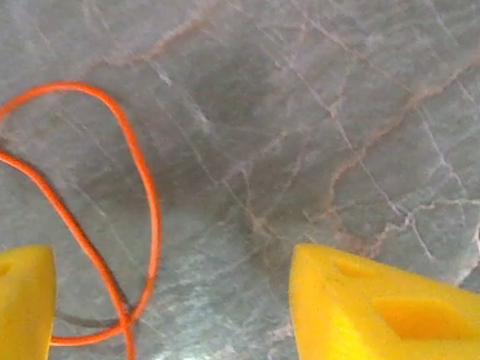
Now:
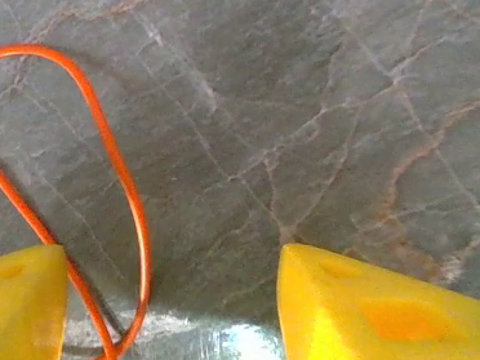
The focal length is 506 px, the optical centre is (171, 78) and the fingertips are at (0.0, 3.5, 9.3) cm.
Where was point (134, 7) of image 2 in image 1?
[151, 57]
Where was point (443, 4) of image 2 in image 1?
[362, 61]
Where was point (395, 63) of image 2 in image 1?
[332, 101]
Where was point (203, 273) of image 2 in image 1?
[196, 256]
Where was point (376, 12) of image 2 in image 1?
[318, 65]
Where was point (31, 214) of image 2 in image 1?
[64, 212]
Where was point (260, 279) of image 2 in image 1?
[238, 259]
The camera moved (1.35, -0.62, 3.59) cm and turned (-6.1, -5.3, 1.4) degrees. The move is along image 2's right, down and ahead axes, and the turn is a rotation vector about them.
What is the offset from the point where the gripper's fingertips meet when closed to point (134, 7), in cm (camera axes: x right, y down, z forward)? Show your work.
In image 1: (151, 57)
Lens distortion: small
With the camera's turn undone = (151, 57) rotated by (6.1, 5.3, -1.4) degrees = (197, 2)
Shift in x = 197 - 134 = 63 px
Pixels from centre = 197 - 171 = 26 px
Depth = (focal length × move right - pixels from centre × move ahead) / shift = (506 × 1.35 - 26 × 3.59) / 63 = (683.1 - 93.34) / 63 = 589.76 / 63 = 9.4 cm
Right of the camera = (x - centre x) × depth / focal length = (134 - 171) × 9.4 / 506 = -0.7 cm
Down from the camera = (y - centre y) × depth / focal length = (7 - 78) × 9.4 / 506 = -1.3 cm
From the fingertips = (right, down, depth) - fingertips = (-0.7, -1.3, 9.4) - (0.0, 3.5, 9.3) = (-0.7, -4.8, 0.1) cm
Is that point where the fingertips would close? no
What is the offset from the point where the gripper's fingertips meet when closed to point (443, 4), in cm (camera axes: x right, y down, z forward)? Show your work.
In image 1: (362, 61)
Lens distortion: small
With the camera's turn undone = (362, 61) rotated by (6.1, 5.3, -1.4) degrees = (419, -1)
Shift in x = 419 - 443 = -24 px
Pixels from centre = 419 - 171 = 248 px
Depth = (focal length × move right - pixels from centre × move ahead) / shift = (506 × 1.35 - 248 × 3.59) / (-24) = (683.1 - 890.32) / (-24) = -207.22 / (-24) = 8.6 cm
Right of the camera = (x - centre x) × depth / focal length = (443 - 171) × 8.6 / 506 = 4.6 cm
Down from the camera = (y - centre y) × depth / focal length = (4 - 78) × 8.6 / 506 = -1.3 cm
From the fingertips = (right, down, depth) - fingertips = (4.6, -1.3, 8.6) - (0.0, 3.5, 9.3) = (4.6, -4.8, -0.7) cm
Is that point where the fingertips would close? no
